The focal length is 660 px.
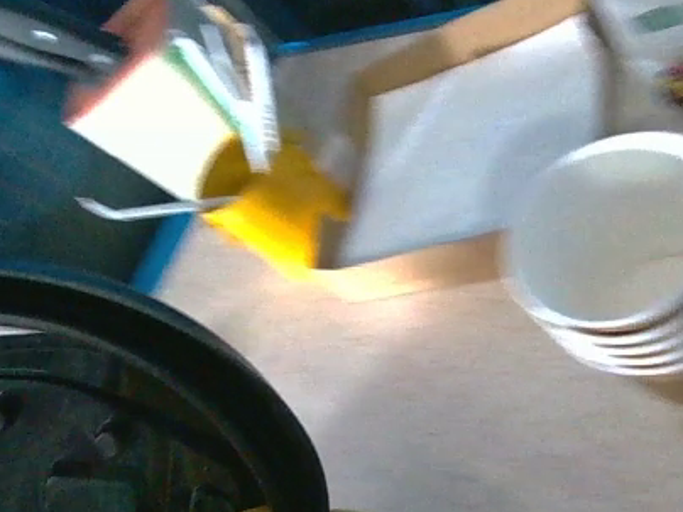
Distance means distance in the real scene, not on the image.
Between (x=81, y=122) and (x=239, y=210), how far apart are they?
0.184 metres

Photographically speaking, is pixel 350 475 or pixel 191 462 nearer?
pixel 191 462

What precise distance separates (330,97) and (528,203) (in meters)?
0.464

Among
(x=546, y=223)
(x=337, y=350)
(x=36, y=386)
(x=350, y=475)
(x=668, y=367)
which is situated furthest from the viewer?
(x=337, y=350)

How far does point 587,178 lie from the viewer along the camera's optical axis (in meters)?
0.302

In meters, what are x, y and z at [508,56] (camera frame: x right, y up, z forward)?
(0.132, 0.159, 0.549)

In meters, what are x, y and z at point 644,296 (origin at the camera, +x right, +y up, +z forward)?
(0.151, -0.021, 0.338)

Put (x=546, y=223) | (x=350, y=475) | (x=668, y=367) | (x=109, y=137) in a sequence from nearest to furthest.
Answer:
1. (x=668, y=367)
2. (x=546, y=223)
3. (x=350, y=475)
4. (x=109, y=137)

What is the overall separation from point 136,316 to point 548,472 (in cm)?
35.2

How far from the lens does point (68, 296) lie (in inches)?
3.03

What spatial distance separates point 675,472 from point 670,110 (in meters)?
0.236

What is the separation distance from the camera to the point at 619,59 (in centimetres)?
49.4

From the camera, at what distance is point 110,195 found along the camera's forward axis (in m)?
0.789

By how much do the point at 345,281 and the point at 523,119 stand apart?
178 mm

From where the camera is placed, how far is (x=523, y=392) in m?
0.413

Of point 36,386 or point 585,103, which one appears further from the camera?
point 585,103

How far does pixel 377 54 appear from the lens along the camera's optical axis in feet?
2.342

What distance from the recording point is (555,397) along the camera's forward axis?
1.312 feet

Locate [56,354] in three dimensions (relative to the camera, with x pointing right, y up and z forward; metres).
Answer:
(-0.039, -0.013, 0.088)

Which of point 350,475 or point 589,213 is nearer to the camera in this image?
point 589,213

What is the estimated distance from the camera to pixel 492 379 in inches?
16.99

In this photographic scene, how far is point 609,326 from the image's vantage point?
0.827ft
